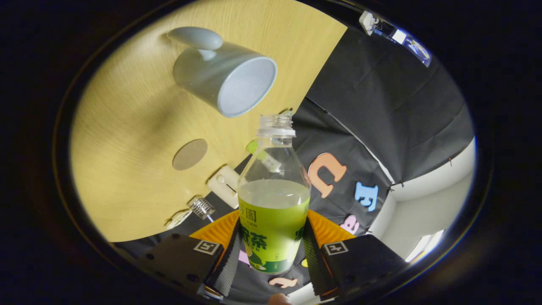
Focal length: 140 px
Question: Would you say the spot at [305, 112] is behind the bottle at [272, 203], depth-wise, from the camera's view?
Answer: yes

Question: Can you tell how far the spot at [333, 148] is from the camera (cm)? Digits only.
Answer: 94.6

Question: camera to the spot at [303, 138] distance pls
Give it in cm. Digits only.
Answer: 91.0

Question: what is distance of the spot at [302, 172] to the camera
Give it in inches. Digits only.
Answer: 4.1

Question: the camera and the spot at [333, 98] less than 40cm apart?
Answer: no

